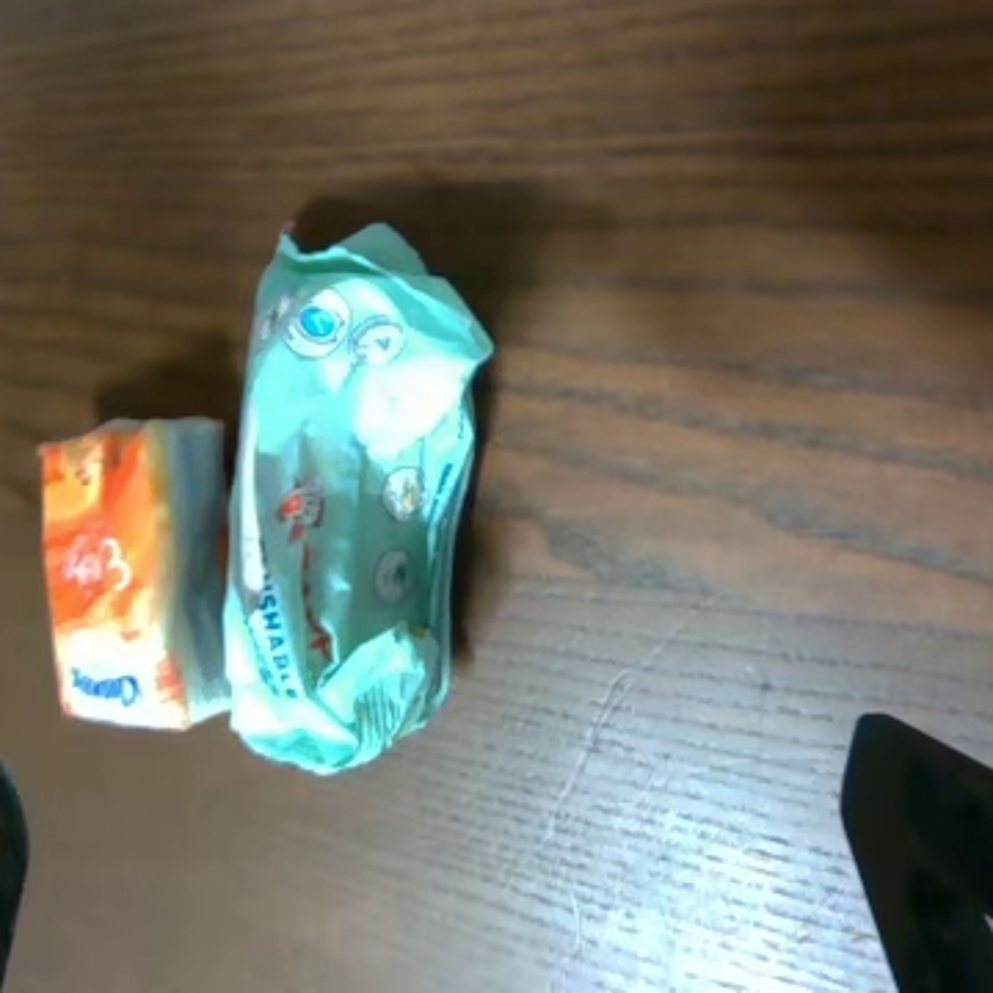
How wide is the teal wrapper near (354, 453) from the gripper's point of view? Answer in a sentence.
To fit around the teal wrapper near (354, 453), the fingers should spread 4.8 cm.
Tell me which of the orange packet near (128, 478) and the teal wrapper near (354, 453) is more distant from the lens. Answer in a sentence.
Between the orange packet near (128, 478) and the teal wrapper near (354, 453), the object deeper in the scene is the orange packet.
How long is the teal wrapper near (354, 453), measured along its longest visible side? Answer in a sentence.
At its longest, the teal wrapper near (354, 453) measures roughly 11.5 cm.
